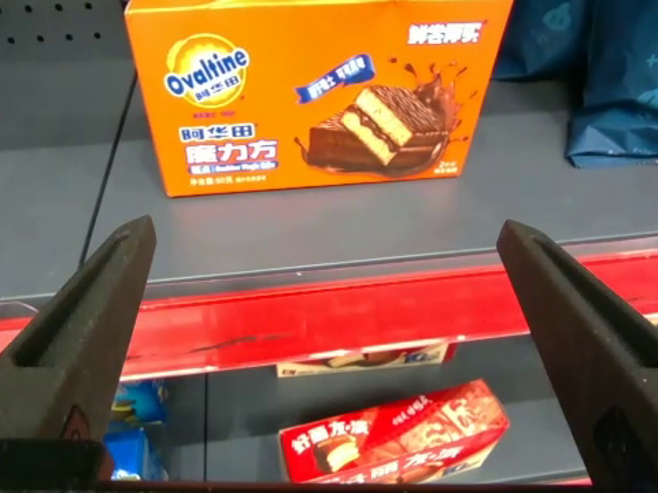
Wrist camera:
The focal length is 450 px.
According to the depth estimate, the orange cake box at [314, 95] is 9 inches from the camera.
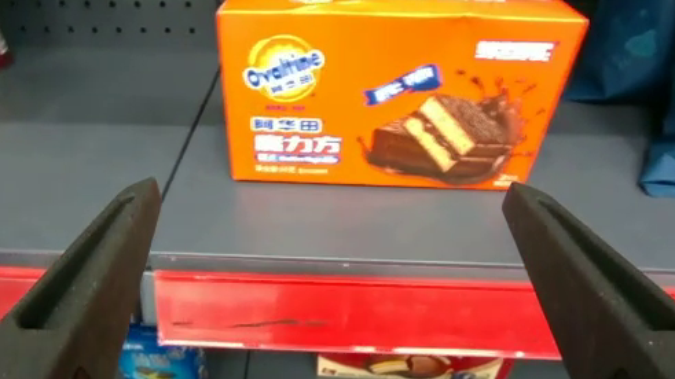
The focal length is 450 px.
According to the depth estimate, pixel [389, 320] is 9 inches from the camera.
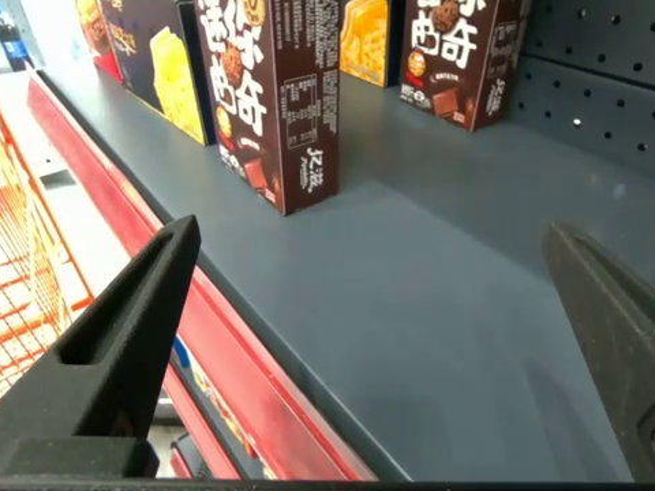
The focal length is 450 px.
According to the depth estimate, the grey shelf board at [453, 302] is 10 inches from the camera.
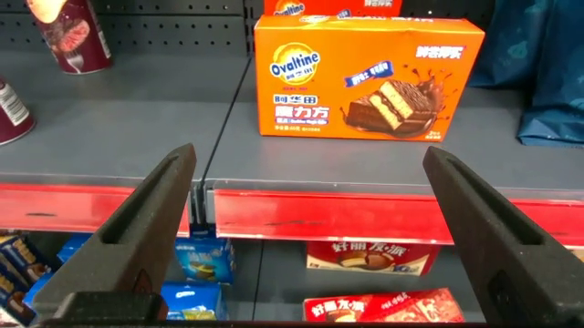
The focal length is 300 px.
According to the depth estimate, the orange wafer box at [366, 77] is 10 inches from the camera.
